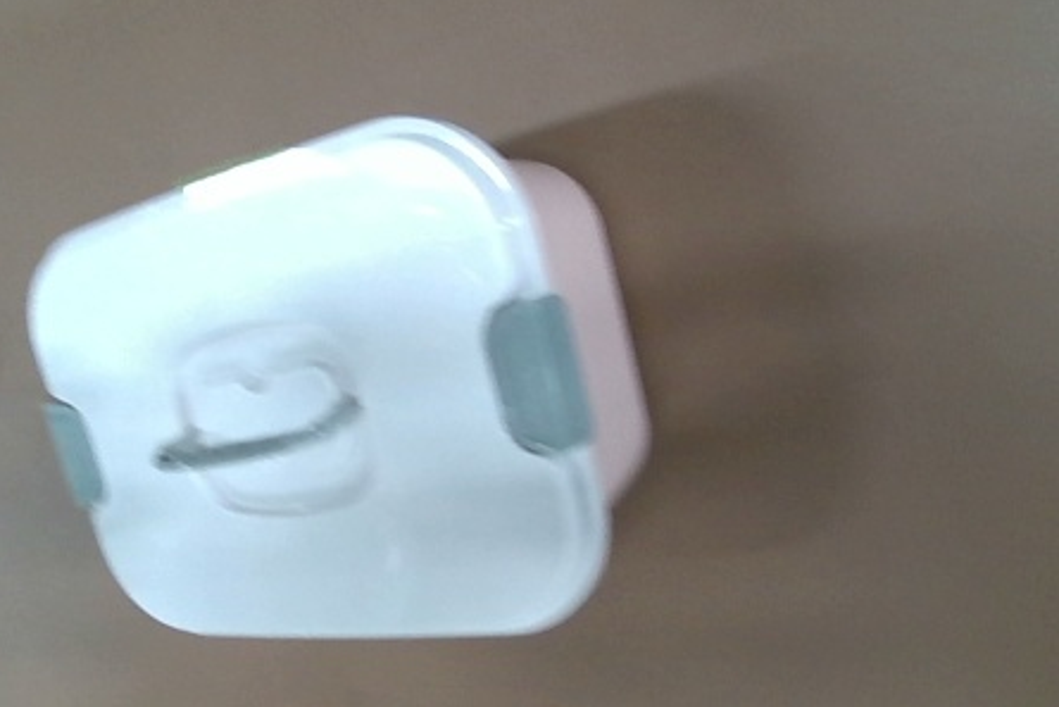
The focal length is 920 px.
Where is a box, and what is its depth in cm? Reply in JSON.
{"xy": [322, 477], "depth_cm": 46.3}
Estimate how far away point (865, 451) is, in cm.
47.8
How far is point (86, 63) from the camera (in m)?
0.66
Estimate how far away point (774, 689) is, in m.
0.54
